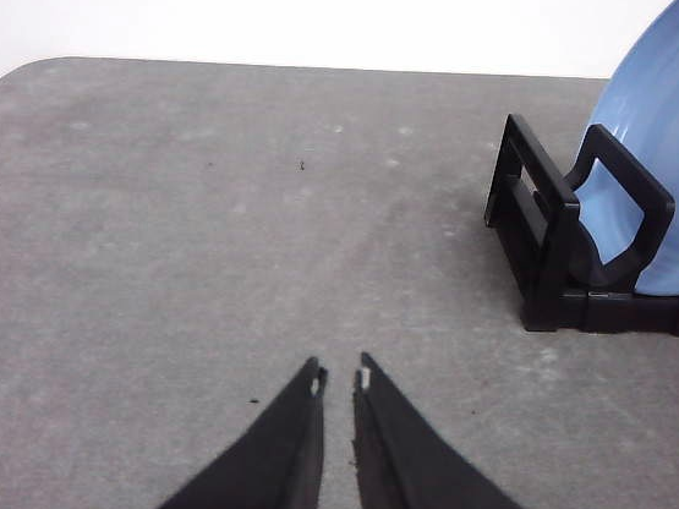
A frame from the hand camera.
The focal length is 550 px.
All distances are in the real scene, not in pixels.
1. What distance is there between the point at (560,288) and the point at (482,464)?
approximately 10.6 cm
2. What depth would a depth sensor at the camera report for the point at (482,464)?
approximately 23.7 cm
3. Given the point at (560,288) and the point at (374,434), return the one closer to the camera.
the point at (374,434)
4. Judge whether the point at (102,339) lies more than 10 cm away from the camera. Return a boolean.
true
5. What's the range from the camera to the point at (606,38)?
approximately 67.0 cm
6. Need the closer of the point at (280,475) and the point at (494,38) to the camera.
the point at (280,475)
